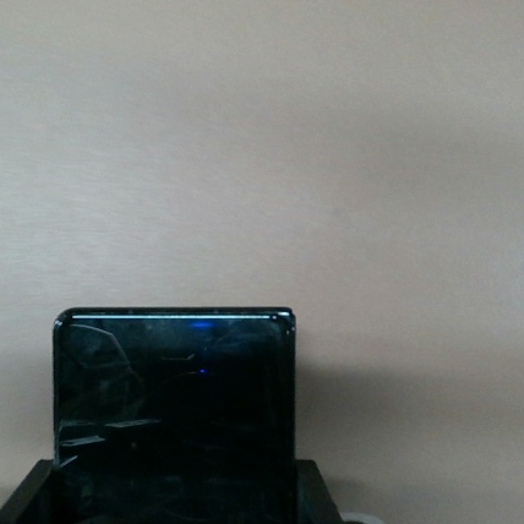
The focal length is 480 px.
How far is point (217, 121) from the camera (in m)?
0.175
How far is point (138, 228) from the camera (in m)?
0.172
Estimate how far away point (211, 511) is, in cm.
13.3
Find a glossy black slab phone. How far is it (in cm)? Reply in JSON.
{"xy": [175, 397], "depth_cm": 13.4}
